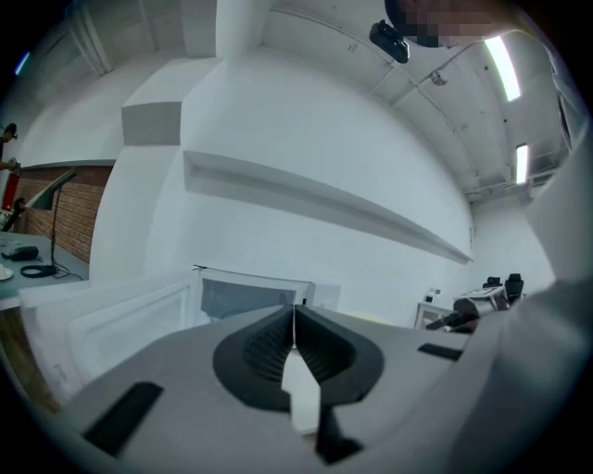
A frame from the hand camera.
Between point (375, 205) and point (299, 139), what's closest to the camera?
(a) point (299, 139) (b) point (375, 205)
a

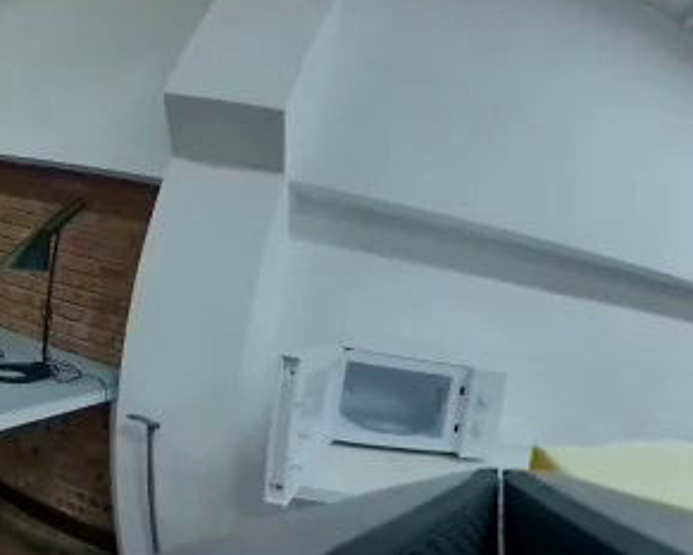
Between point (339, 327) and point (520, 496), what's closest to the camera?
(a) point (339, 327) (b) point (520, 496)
b

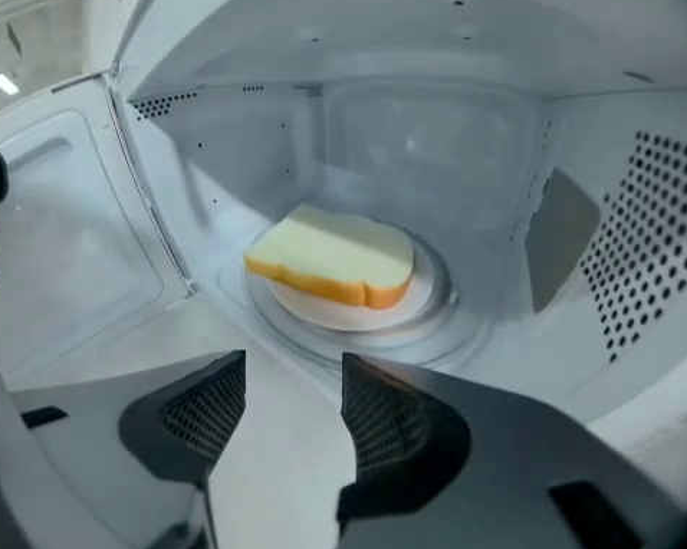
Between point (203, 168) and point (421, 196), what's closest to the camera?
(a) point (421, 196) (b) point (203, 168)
b

